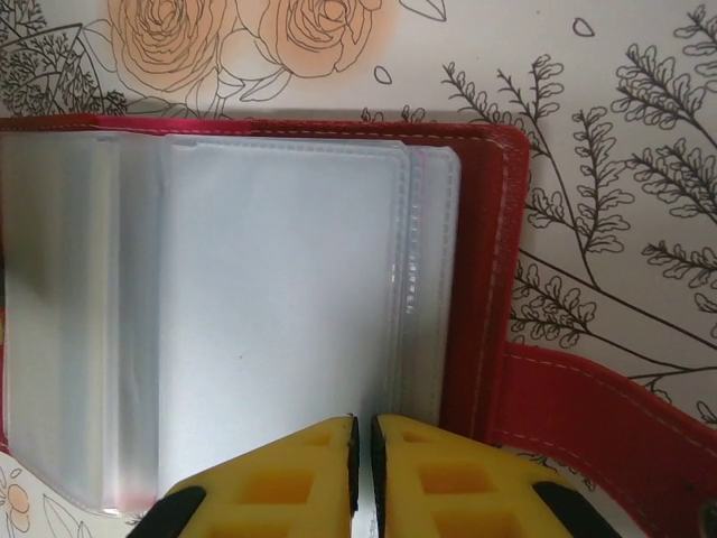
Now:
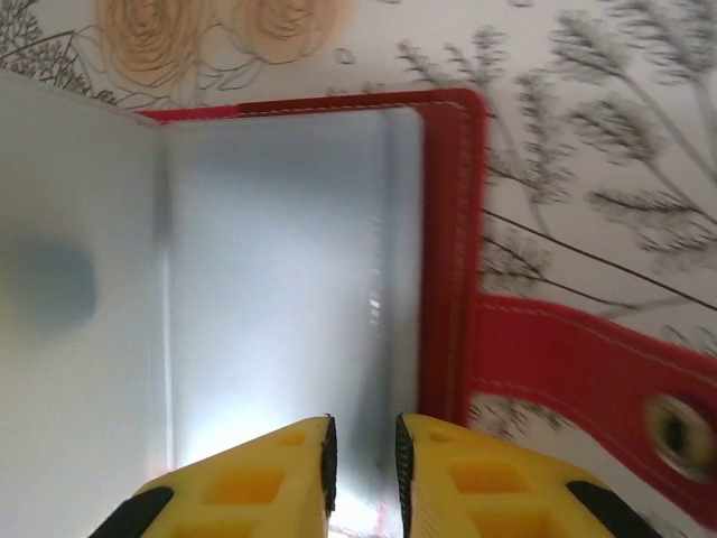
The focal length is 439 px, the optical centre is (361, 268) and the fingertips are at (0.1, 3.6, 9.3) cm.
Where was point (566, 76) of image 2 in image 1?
[629, 117]
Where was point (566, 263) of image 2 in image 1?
[614, 318]
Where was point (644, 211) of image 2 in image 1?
[705, 269]
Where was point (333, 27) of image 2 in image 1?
[372, 42]
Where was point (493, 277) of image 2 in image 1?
[533, 325]
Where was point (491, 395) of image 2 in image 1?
[515, 449]
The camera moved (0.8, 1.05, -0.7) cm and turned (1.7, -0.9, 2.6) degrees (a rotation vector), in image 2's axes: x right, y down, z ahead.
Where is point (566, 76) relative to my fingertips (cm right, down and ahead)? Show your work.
Match in image 1: (629, 117)
Lens distortion: small
Corrected for the turn = (629, 117) rotated by (-1.7, 0.9, -2.6) degrees = (629, 118)
Disparity in x = 629 − 566 = 63 px
Pixels from centre = 629 − 361 = 268 px
Depth = (focal length × move right − pixels from centre × move ahead) ÷ disparity = (439 × 0.8 − 268 × (-0.7)) ÷ 63 = (351.2 − (-187.6)) ÷ 63 = 538.8 ÷ 63 = 8.6 cm
Right of the camera = (x − centre x) × depth ÷ focal length = (566 − 361) × 8.6 ÷ 439 = 4.0 cm
Down from the camera = (y − centre y) × depth ÷ focal length = (76 − 268) × 8.6 ÷ 439 = -3.8 cm
Offset = (right, down, depth) − fingertips = (4.0, -3.8, 8.6) − (0.1, 3.6, 9.3) = (3.9, -7.4, -0.7) cm
Would closing now pinch that exact spot? no
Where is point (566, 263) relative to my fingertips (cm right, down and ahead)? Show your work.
Match in image 1: (614, 318)
Lens distortion: small
Corrected for the turn = (614, 318) rotated by (-1.7, 0.9, -2.6) degrees = (627, 320)
Disparity in x = 627 − 566 = 61 px
Pixels from centre = 627 − 361 = 266 px
Depth = (focal length × move right − pixels from centre × move ahead) ÷ disparity = (439 × 0.8 − 266 × (-0.7)) ÷ 61 = (351.2 − (-186.2)) ÷ 61 = 537.4 ÷ 61 = 8.8 cm
Right of the camera = (x − centre x) × depth ÷ focal length = (566 − 361) × 8.8 ÷ 439 = 4.1 cm
Down from the camera = (y − centre y) × depth ÷ focal length = (263 − 268) × 8.8 ÷ 439 = -0.1 cm
Offset = (right, down, depth) − fingertips = (4.1, -0.1, 8.8) − (0.1, 3.6, 9.3) = (4.0, -3.7, -0.5) cm
Would closing now pinch that exact spot? no
